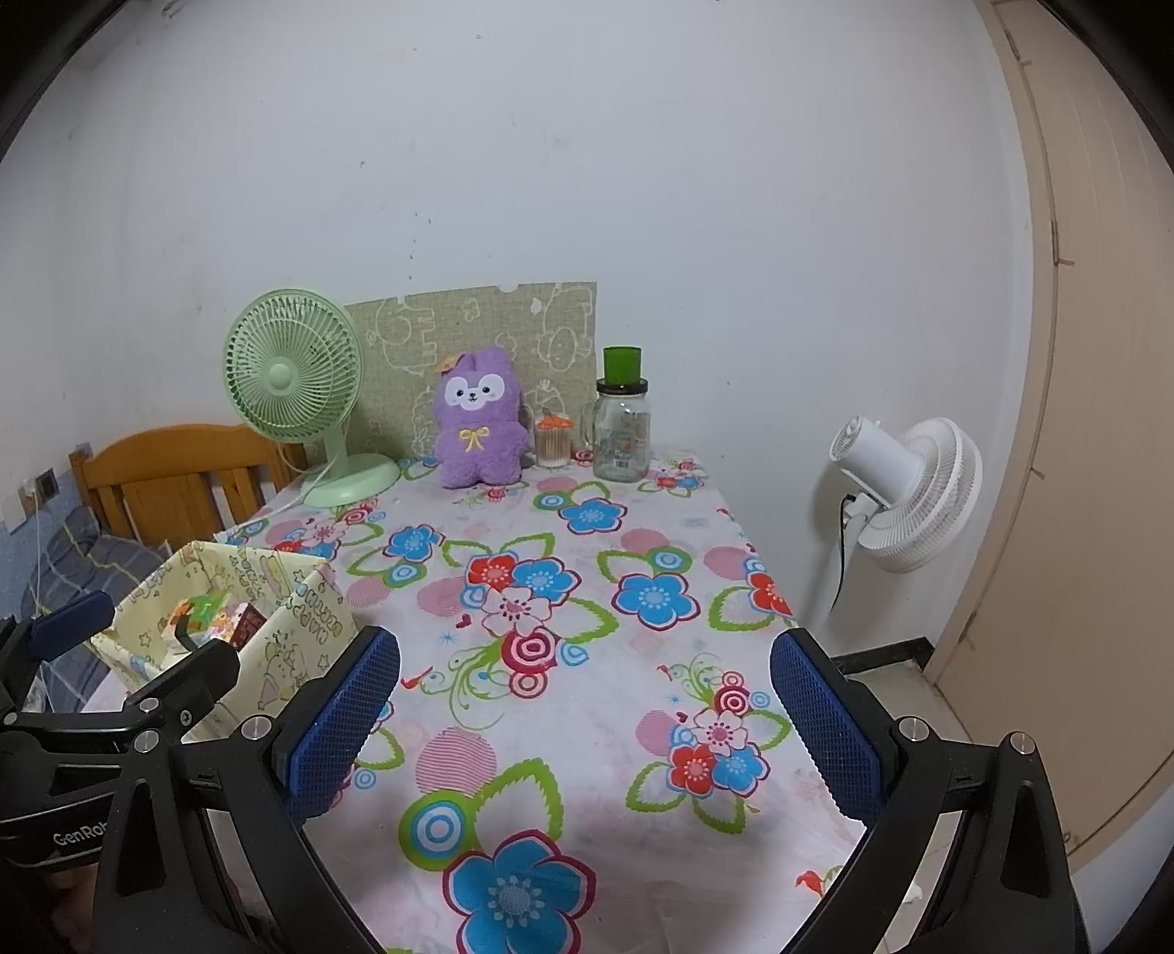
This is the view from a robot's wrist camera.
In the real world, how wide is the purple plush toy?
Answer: 0.125 m
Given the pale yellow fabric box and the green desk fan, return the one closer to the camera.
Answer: the pale yellow fabric box
